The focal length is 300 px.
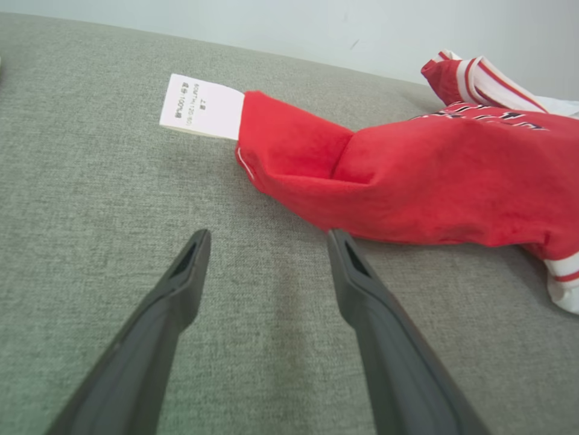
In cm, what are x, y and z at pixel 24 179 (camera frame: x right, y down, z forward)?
(-12.2, -1.7, 12.2)

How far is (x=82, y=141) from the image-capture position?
14.5cm

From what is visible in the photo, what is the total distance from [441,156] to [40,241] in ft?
0.582

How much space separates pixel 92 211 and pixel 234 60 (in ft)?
0.687

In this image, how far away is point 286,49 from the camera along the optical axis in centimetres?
50.6

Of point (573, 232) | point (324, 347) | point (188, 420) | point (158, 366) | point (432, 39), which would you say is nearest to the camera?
point (158, 366)

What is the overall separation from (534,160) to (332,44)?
45.8cm

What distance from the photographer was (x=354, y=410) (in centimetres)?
11.2

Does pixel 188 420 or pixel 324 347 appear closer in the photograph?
pixel 188 420

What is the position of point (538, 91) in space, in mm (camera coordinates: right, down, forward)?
(555, -280, 676)

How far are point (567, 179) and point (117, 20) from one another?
0.555 m

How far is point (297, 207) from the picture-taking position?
12.9 centimetres

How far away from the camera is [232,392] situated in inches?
4.06

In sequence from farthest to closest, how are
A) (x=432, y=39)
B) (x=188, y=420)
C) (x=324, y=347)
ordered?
(x=432, y=39)
(x=324, y=347)
(x=188, y=420)

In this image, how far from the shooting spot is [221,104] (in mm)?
123

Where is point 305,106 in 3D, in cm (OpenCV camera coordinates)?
(1.2, -8.7, 23.4)

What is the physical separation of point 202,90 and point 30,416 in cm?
13.0

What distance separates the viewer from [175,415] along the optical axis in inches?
3.71

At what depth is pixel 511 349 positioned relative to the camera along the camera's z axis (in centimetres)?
14.9

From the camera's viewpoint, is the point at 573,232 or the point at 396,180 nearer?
the point at 396,180

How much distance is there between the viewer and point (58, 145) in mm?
139

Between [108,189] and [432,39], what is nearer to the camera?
[108,189]

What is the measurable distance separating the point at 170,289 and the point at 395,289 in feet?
0.359
